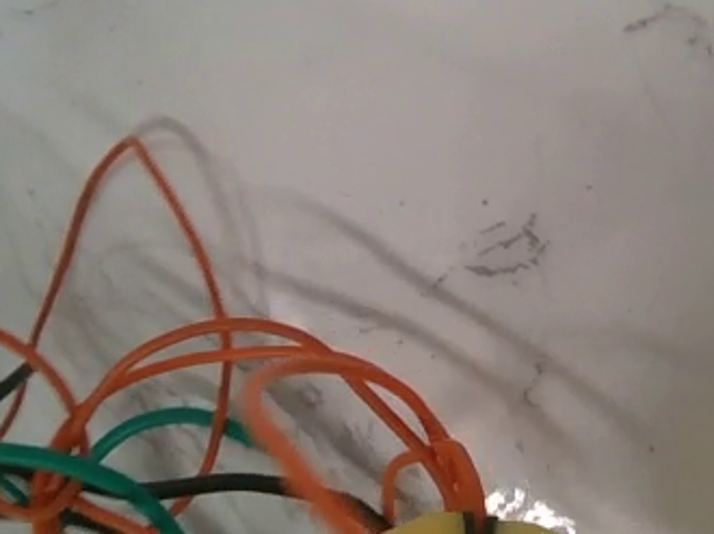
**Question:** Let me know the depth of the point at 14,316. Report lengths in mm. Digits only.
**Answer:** 197

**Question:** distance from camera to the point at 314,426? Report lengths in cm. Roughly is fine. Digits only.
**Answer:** 14

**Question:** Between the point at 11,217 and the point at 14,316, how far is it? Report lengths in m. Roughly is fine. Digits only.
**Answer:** 0.02

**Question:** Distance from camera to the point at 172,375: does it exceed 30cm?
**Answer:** no

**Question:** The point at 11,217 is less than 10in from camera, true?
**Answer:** yes

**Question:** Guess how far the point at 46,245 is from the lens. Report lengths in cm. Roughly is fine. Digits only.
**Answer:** 19

